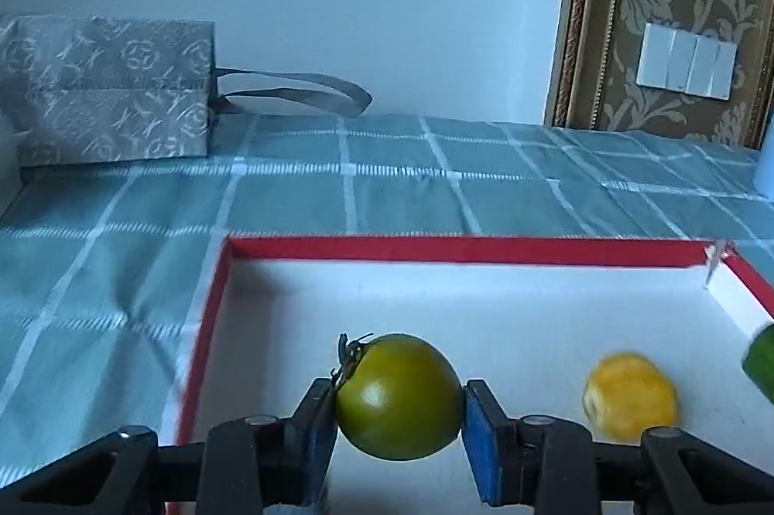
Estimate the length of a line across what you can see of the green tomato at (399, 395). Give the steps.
Physical size ≈ 3.2 cm
Opposite edges: (399, 334), (399, 459)
Size in pixels = 459 - 334 = 125 px
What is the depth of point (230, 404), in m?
0.235
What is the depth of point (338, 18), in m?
0.703
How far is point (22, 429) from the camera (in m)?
0.206
